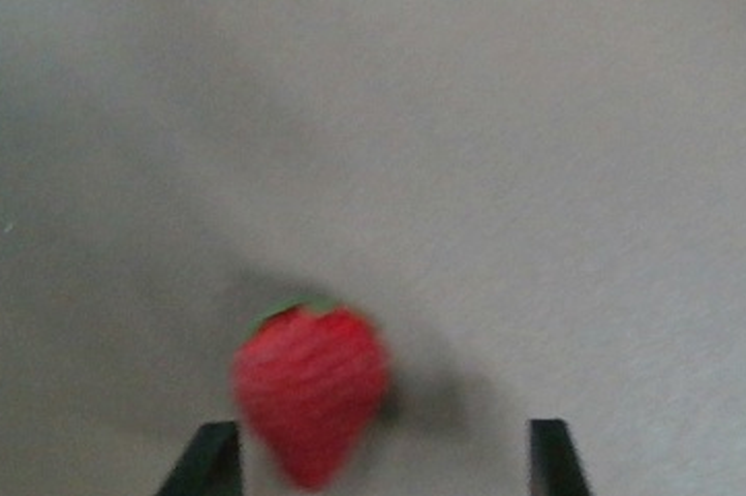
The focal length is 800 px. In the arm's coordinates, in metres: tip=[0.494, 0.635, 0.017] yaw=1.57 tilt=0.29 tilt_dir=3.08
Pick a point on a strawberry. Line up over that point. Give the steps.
Strawberry: pixel (313, 391)
Spot straight below the gripper: (387, 443)
Error right in the image ≈ -0.015 m
Error up in the image ≈ 0.013 m
Image right, in the arm's axes = (cos(yaw), sin(yaw)) = (cos(1.57), sin(1.57)) = (0.001, 1.000)
Image up, in the arm's axes = (-sin(yaw), cos(yaw)) = (-1.000, 0.001)
Move = error right · image right + error up · image up = -0.015 · (0.001, 1.000) + 0.013 · (-1.000, 0.001) = (-0.013, -0.015) m
Target = tip + move = (0.494, 0.635) + (-0.013, -0.015) = (0.481, 0.620) m
Distance to move = √((-0.013)² + (-0.015)²) = 0.01985 m
Lined up before moving (within 0.02 m)? 0.01985 < 0.02, so yes
